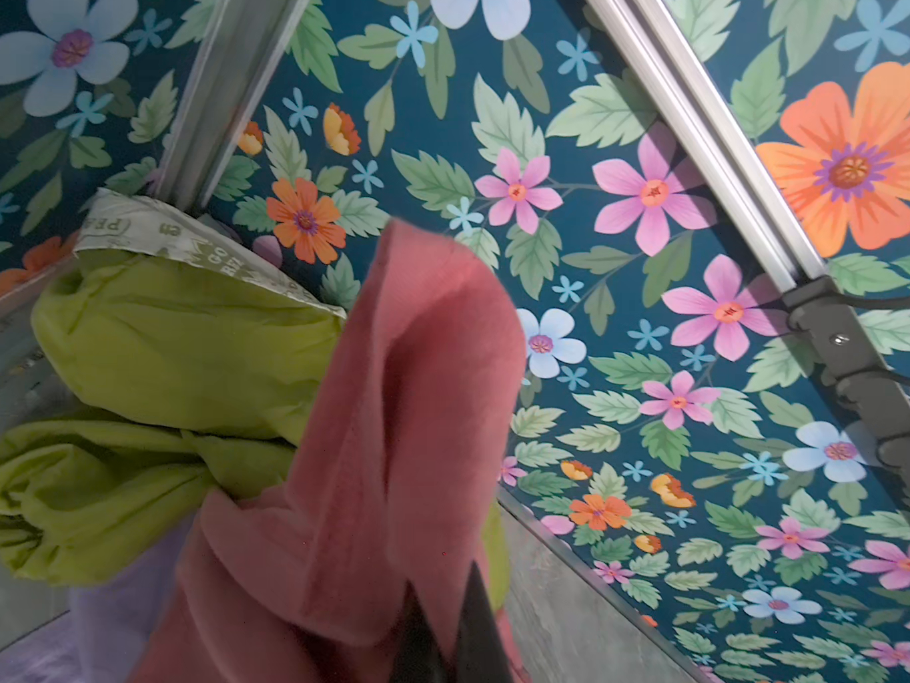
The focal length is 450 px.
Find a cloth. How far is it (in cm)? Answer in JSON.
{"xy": [179, 347], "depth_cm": 31.8}
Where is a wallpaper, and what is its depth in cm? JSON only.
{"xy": [908, 57], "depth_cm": 25.0}
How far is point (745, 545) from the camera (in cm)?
54.8
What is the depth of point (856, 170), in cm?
28.9
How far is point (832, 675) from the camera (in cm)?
65.1
